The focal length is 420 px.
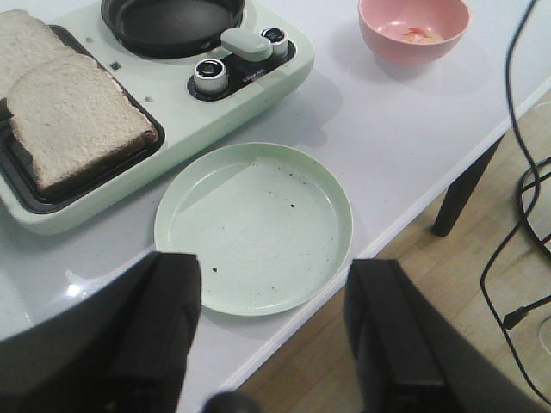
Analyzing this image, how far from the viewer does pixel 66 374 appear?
2.52 inches

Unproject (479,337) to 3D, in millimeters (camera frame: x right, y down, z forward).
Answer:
(543, 401, 1136)

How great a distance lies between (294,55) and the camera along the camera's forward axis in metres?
0.470

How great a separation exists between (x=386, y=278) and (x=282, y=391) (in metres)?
1.078

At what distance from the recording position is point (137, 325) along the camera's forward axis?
0.277ft

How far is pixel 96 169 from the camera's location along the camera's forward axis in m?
0.362

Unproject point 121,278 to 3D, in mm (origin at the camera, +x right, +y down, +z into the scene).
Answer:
(-35, 21, 96)

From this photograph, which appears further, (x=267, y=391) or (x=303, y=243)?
(x=267, y=391)

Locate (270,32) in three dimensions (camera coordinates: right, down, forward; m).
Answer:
(-0.006, -0.170, 0.463)

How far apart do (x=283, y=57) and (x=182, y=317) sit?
41.3 centimetres

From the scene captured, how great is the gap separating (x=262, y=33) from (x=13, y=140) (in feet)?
0.888

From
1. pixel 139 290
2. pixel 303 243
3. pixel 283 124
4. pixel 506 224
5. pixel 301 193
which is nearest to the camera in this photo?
pixel 139 290

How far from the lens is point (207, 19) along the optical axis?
515 mm

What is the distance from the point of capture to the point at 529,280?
1225 mm

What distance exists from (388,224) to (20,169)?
0.349 m

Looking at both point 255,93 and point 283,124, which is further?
point 283,124

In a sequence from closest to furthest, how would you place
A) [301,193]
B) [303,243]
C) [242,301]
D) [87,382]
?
[87,382], [242,301], [303,243], [301,193]

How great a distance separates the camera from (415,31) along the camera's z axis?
563 mm

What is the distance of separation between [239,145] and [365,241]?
16.2 centimetres

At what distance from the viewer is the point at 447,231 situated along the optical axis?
4.181ft

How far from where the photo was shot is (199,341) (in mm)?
356

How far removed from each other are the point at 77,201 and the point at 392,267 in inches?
12.70

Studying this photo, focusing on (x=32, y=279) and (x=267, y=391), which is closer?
(x=32, y=279)
